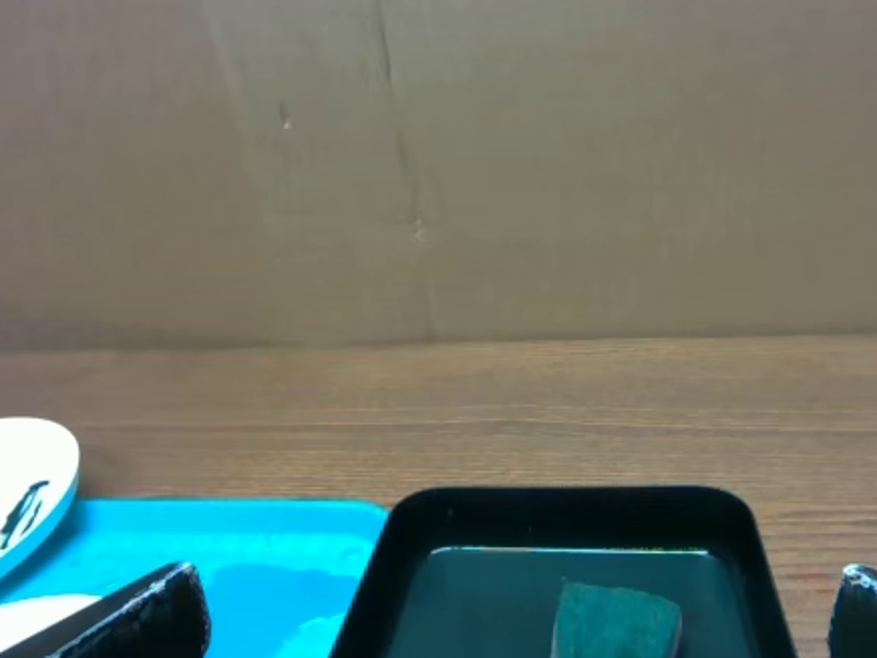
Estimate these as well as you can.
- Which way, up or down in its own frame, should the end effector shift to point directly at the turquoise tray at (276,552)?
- down
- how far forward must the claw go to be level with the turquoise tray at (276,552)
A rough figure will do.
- ~9 in
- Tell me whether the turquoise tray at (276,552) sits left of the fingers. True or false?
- true
